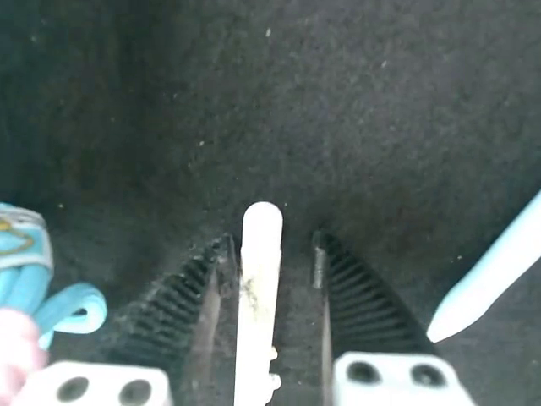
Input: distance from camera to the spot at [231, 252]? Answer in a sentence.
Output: The distance between the lens and the spot at [231, 252] is 0.122 m.
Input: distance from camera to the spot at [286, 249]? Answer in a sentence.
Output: The distance between the lens and the spot at [286, 249] is 0.126 m.
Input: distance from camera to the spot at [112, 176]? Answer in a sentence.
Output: The distance between the lens and the spot at [112, 176] is 0.118 m.
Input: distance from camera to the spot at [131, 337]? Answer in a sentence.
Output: The distance between the lens and the spot at [131, 337] is 0.087 m.
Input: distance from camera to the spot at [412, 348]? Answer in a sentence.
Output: The distance between the lens and the spot at [412, 348] is 0.085 m.
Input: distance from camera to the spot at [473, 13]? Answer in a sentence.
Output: The distance between the lens and the spot at [473, 13] is 0.093 m.
